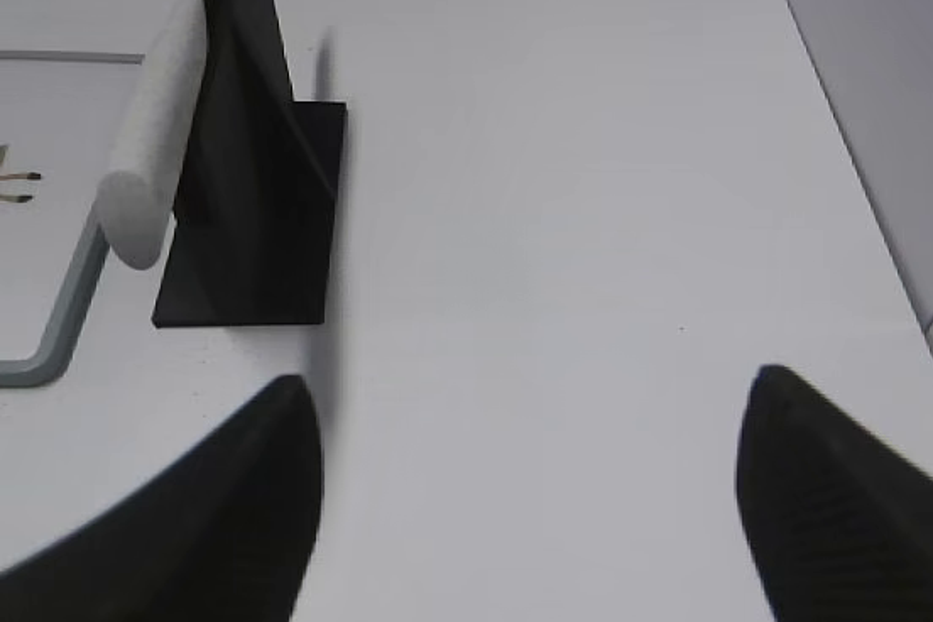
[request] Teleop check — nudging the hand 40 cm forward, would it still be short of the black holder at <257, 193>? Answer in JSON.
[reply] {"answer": false}
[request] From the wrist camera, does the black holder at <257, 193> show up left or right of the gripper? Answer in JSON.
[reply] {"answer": "left"}
